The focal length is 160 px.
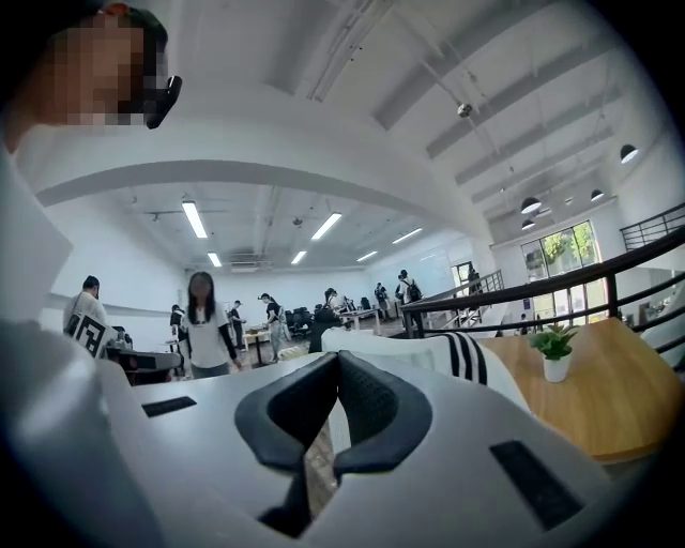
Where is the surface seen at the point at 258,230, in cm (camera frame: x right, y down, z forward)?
(-224.0, -113.2, 418.4)

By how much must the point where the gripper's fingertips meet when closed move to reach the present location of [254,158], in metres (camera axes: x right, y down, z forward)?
(-0.595, -0.852, 0.834)

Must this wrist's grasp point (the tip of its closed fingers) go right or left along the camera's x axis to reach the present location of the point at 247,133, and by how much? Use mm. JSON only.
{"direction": "left", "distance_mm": 712}

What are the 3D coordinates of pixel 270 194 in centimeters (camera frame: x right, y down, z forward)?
(-139.1, -156.2, 296.8)

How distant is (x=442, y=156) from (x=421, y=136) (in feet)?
2.953

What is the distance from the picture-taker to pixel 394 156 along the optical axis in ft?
6.530

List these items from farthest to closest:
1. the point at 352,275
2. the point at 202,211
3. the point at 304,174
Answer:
the point at 352,275
the point at 202,211
the point at 304,174

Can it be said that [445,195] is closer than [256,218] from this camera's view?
Yes

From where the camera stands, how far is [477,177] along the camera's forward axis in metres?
3.248

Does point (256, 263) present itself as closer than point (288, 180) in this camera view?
No

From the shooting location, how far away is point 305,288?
6.195 meters

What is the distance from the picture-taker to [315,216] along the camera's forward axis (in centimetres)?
453.9

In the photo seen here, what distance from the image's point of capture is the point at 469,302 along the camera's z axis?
930mm

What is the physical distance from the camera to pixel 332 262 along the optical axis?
6.393 metres

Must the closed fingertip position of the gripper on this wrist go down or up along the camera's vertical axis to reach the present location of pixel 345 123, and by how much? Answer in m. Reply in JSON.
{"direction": "up", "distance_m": 1.889}

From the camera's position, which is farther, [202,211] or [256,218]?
[256,218]

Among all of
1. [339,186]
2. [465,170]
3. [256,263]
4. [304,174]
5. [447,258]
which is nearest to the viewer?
[304,174]

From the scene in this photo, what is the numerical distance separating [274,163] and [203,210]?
2962mm

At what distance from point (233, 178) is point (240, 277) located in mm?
4987

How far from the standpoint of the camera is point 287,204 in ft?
12.209

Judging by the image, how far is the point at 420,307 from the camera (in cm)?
131.3

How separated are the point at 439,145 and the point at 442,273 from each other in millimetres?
3720

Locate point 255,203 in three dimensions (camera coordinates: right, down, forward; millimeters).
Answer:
(-1793, -1446, 3112)

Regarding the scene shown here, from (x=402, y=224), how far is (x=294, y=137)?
17.529 ft

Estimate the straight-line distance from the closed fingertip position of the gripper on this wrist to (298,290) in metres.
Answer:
6.167

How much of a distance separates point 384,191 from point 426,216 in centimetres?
110.3

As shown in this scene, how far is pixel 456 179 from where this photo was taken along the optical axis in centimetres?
349.1
